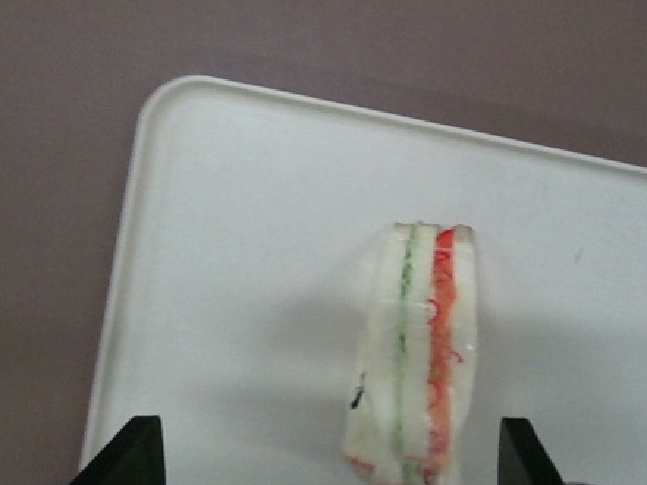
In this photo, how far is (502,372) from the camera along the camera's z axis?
329 mm

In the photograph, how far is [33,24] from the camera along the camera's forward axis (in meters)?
0.339

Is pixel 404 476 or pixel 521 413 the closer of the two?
pixel 404 476

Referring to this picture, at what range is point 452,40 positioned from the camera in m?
0.320

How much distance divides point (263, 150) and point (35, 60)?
13.9 cm

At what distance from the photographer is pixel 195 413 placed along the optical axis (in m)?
0.344

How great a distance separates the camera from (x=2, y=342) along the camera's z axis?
35.3 centimetres

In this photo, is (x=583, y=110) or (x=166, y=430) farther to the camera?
(x=166, y=430)

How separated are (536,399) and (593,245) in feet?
0.321

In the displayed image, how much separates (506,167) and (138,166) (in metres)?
0.210

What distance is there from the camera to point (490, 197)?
323 millimetres

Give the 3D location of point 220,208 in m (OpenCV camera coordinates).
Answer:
(-0.058, -0.019, 0.335)

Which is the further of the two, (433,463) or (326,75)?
(326,75)

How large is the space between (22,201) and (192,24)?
0.142 m

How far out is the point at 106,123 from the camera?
0.340 meters

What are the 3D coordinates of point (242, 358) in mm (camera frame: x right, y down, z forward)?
(-47, 68, 340)

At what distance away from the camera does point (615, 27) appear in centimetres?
31.2

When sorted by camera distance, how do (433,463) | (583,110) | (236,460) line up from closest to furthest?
(433,463) < (583,110) < (236,460)

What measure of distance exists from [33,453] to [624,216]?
37.9 centimetres

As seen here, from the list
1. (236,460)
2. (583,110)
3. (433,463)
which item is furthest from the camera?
(236,460)

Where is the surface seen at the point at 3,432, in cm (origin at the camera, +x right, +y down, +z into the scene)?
(-18.9, 11.4, 35.7)

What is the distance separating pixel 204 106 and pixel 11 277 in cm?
15.2

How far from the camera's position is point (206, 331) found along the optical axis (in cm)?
34.1
